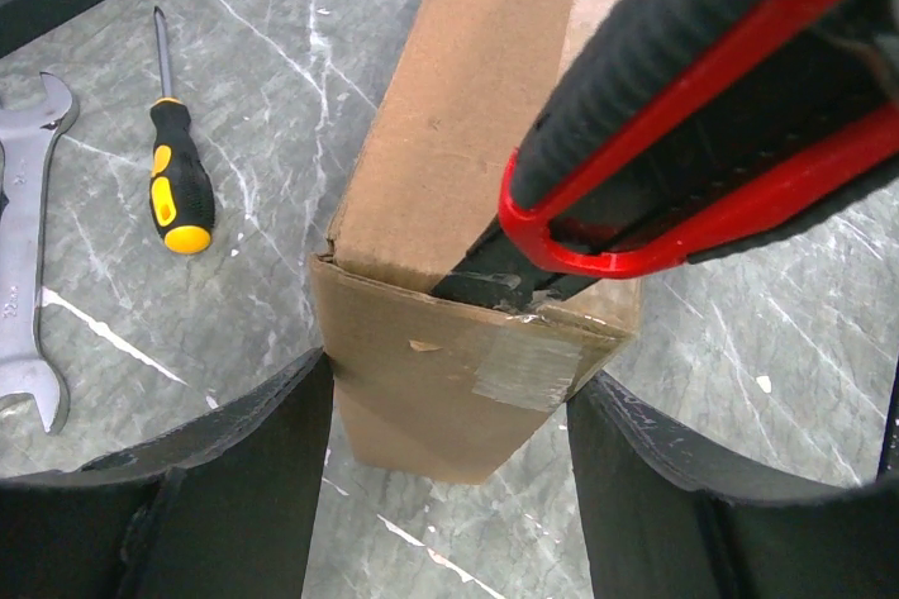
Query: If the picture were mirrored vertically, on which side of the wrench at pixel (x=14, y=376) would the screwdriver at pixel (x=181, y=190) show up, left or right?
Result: right
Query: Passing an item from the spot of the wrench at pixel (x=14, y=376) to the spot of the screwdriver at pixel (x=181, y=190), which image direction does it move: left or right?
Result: right
